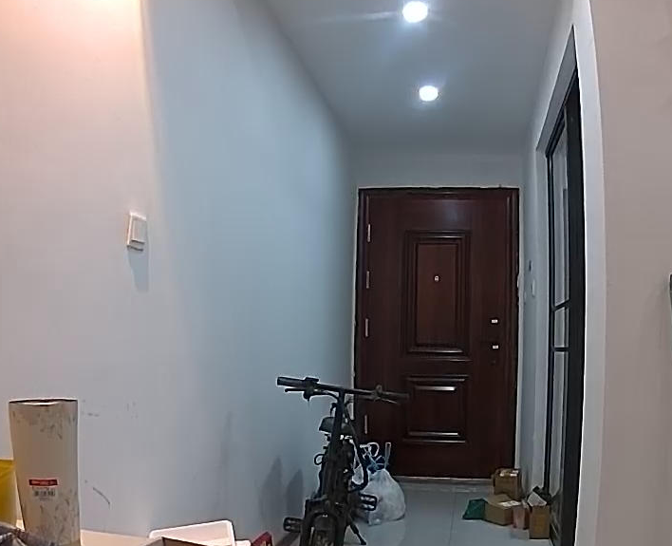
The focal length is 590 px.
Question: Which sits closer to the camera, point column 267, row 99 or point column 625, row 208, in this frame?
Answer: Point column 625, row 208.

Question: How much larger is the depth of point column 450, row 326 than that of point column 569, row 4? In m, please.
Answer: About 2.27 metres further away.

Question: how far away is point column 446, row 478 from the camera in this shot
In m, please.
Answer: I'd say 4.05 metres.

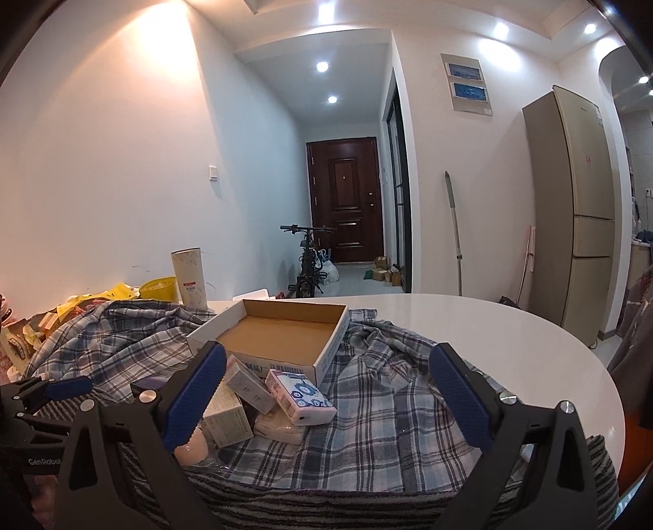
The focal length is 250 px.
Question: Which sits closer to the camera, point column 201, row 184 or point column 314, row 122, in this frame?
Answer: Point column 201, row 184.

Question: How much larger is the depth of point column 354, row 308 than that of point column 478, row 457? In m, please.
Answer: About 0.43 metres further away.

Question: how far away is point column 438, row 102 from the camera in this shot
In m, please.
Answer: I'd say 1.27 metres.

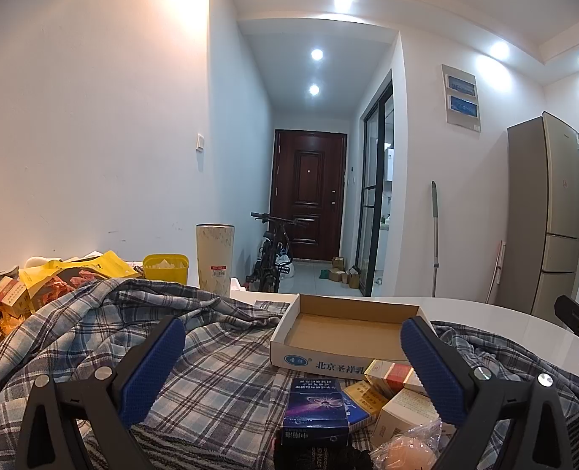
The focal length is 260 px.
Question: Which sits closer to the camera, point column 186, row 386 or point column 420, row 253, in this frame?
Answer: Point column 186, row 386.

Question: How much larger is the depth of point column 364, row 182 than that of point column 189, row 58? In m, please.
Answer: About 2.18 metres further away.

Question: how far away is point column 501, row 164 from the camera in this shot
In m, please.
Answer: I'd say 1.45 metres.

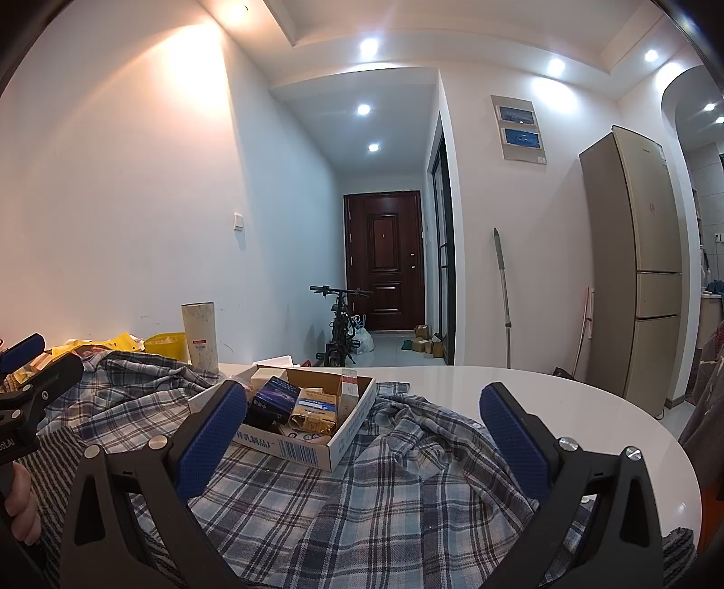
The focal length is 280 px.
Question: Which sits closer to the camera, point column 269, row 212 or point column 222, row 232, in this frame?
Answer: Point column 222, row 232.

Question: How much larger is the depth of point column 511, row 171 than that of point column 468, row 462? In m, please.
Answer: About 1.14 metres further away.

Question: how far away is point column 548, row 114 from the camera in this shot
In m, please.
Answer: I'd say 1.27 metres.

